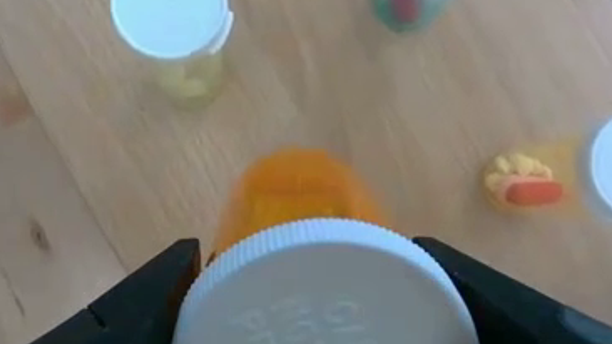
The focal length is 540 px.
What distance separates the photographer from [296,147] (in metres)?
0.180

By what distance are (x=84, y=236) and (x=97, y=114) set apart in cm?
15.6

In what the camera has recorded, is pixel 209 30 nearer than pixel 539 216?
Yes

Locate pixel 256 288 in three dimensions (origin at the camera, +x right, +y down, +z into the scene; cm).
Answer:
(-0.7, 1.5, 7.1)

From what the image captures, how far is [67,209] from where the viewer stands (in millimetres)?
306

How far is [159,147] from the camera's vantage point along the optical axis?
0.574 feet

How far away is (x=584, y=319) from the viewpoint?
7.6 centimetres

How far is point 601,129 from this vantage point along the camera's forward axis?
12.9cm

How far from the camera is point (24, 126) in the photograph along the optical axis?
0.307 m

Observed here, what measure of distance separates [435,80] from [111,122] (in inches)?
4.33

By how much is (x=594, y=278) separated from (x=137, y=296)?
16.6 centimetres

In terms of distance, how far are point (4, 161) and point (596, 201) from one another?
0.300 meters

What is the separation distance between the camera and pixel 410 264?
0.072 metres

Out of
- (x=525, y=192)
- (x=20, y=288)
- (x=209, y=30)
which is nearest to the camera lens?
(x=209, y=30)

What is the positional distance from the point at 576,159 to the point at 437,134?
0.188ft

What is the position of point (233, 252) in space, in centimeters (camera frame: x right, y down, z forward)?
(-1.0, 1.1, 7.3)

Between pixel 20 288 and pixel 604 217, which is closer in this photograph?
pixel 604 217

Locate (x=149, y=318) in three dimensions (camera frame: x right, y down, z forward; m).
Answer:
(-0.021, 0.019, 0.070)

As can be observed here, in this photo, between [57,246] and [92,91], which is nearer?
[92,91]

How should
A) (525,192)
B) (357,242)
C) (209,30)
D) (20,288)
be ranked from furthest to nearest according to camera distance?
(20,288) → (525,192) → (209,30) → (357,242)

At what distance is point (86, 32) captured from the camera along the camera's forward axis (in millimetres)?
175

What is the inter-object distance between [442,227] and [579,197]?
0.055m

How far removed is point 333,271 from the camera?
0.232ft
